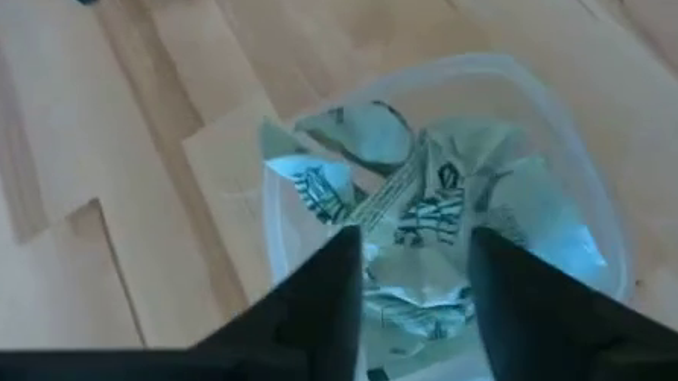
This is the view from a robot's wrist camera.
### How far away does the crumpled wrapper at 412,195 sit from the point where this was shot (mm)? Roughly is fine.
136

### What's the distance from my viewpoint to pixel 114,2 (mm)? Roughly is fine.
274

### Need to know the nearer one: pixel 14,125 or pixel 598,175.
pixel 598,175

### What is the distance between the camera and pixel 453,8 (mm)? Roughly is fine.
212

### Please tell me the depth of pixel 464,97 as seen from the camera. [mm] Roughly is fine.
197

